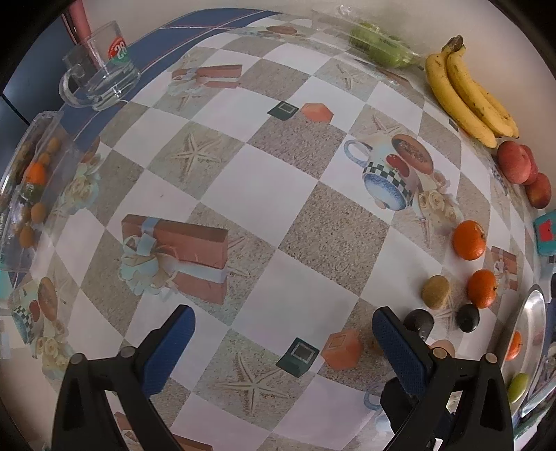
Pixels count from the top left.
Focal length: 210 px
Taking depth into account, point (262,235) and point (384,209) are 10 cm apart.
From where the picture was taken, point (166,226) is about 14 cm away.
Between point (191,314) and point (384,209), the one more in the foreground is point (191,314).
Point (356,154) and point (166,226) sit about 16 cm from each other.
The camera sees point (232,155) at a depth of 15 cm.
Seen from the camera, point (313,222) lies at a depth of 15 cm.
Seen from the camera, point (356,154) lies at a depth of 16 cm.
